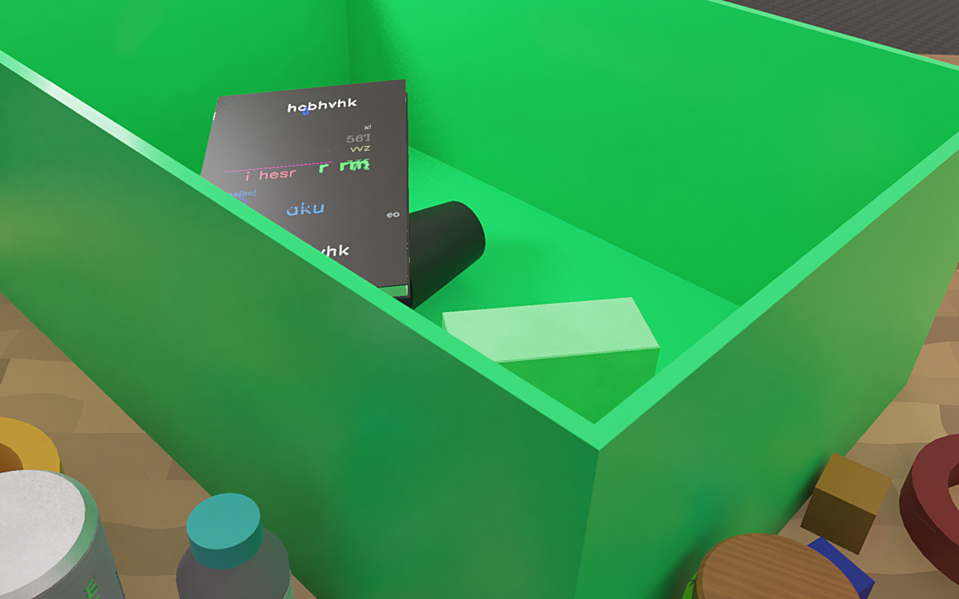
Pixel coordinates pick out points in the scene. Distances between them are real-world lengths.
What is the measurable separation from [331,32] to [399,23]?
0.274ft

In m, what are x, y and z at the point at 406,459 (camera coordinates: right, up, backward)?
(-0.027, -0.060, -0.333)

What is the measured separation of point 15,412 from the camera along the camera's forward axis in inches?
22.24

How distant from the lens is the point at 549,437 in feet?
0.871

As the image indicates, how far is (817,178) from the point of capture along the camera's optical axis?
598 millimetres

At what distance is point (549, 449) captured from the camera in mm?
268

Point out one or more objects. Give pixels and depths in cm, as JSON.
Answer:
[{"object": "book", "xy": [324, 171], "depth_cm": 64.2}]

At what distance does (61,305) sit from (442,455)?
0.365m

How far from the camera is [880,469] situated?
554 mm

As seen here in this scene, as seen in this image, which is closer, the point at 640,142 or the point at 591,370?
the point at 591,370

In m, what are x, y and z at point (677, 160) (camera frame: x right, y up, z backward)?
(0.150, 0.105, -0.670)

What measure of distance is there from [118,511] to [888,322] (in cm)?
44.2

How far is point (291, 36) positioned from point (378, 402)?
0.598 metres

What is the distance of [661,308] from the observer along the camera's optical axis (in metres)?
0.680

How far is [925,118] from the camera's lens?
533 millimetres

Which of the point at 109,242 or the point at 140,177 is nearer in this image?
the point at 140,177

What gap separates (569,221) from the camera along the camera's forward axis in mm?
776
